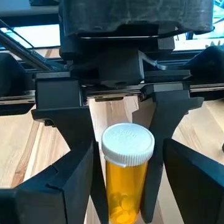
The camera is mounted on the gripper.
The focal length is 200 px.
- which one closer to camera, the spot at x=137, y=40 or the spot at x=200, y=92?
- The spot at x=137, y=40, I think.
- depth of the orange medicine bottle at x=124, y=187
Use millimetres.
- Estimated at 102 millimetres.
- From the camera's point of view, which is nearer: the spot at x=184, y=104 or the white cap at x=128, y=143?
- I'd say the white cap at x=128, y=143.
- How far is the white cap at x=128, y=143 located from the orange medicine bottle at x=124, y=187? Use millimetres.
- Best guess: 24 millimetres.
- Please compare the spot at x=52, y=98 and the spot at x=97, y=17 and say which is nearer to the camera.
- The spot at x=97, y=17 is nearer the lens.
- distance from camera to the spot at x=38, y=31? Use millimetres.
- Close to 717 millimetres.
